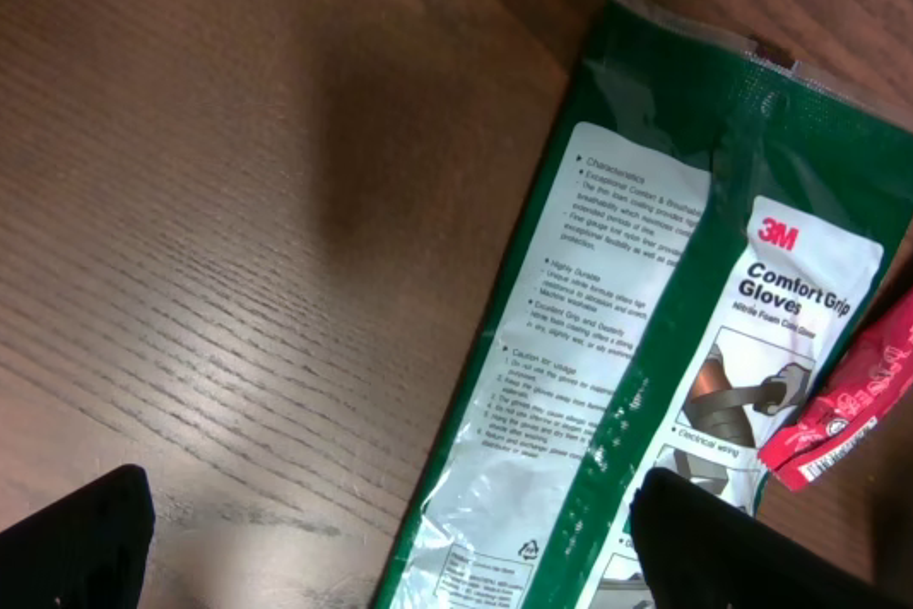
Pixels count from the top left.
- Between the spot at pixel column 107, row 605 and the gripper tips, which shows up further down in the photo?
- The spot at pixel column 107, row 605 is further down in the photo.
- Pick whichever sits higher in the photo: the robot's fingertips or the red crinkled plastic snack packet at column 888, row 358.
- In the photo, the red crinkled plastic snack packet at column 888, row 358 appears higher than the robot's fingertips.
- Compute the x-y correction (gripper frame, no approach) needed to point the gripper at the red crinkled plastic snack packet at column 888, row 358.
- Go 0.183 m to the right and 0.035 m down.
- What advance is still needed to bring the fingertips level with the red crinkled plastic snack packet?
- Close to 0.101 m.
